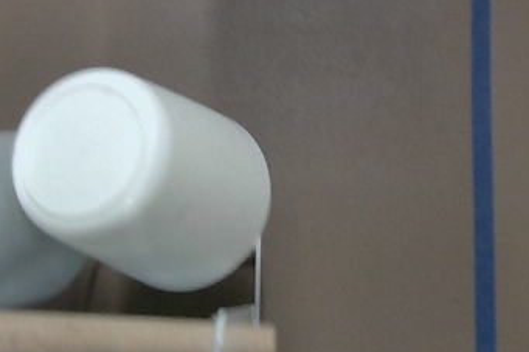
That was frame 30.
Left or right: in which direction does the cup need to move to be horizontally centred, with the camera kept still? right
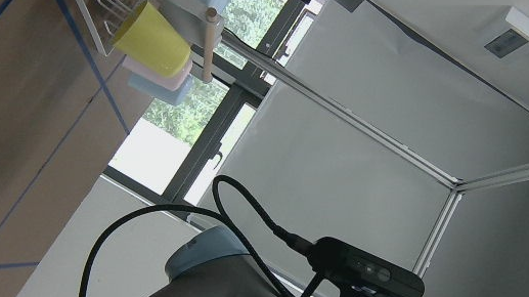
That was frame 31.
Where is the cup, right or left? left
